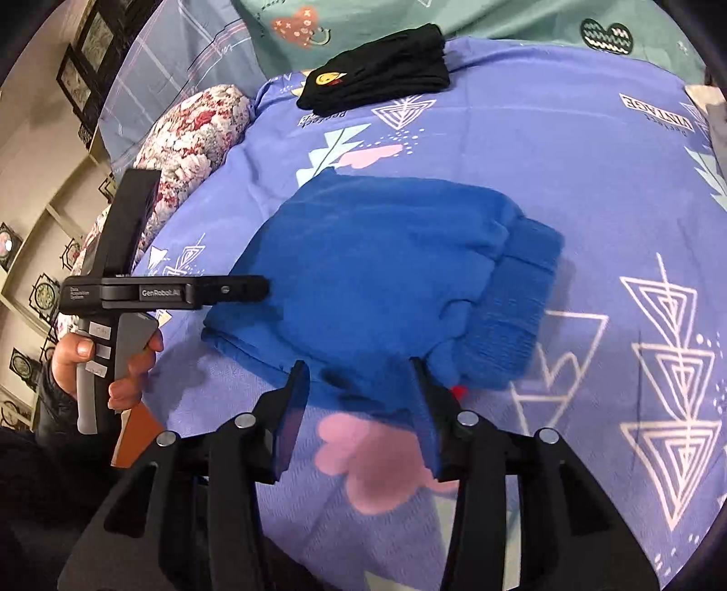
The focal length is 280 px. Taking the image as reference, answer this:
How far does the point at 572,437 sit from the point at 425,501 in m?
0.082

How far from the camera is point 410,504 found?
0.333ft

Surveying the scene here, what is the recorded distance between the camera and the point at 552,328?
0.460ft

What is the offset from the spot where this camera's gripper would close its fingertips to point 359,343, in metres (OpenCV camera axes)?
(-0.001, -0.013, 0.010)

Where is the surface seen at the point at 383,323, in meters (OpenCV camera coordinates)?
(0.012, 0.013, 0.139)

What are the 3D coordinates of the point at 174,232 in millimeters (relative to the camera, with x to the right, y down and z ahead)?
(-406, -140, 503)

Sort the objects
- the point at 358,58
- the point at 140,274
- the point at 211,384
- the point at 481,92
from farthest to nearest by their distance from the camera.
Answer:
the point at 140,274
the point at 358,58
the point at 481,92
the point at 211,384

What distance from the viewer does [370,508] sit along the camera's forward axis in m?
0.104

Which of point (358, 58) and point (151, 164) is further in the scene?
point (151, 164)

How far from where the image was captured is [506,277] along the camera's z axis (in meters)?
0.123

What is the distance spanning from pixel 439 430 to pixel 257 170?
1.712 feet

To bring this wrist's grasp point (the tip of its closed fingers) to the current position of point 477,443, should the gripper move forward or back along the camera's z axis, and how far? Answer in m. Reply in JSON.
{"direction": "back", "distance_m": 0.066}

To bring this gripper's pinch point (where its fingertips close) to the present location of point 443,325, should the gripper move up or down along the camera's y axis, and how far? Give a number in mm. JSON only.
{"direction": "up", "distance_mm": 23}

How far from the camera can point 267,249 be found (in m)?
0.214

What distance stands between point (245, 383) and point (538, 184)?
30.4 cm

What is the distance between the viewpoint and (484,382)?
110mm

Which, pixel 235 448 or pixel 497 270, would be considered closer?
pixel 235 448

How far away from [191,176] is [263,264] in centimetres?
55.8

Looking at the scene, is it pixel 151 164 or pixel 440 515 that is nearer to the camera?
pixel 440 515

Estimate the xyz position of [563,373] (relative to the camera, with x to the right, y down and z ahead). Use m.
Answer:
(0.114, 0.042, 0.121)

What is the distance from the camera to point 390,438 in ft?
0.430

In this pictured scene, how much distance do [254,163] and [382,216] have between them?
0.440 meters

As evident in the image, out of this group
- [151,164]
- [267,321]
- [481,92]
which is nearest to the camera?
[267,321]

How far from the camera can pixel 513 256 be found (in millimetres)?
127

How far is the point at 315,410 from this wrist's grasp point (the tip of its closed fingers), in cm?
5.0

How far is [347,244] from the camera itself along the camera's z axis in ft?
0.574

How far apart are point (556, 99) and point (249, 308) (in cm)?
46.5
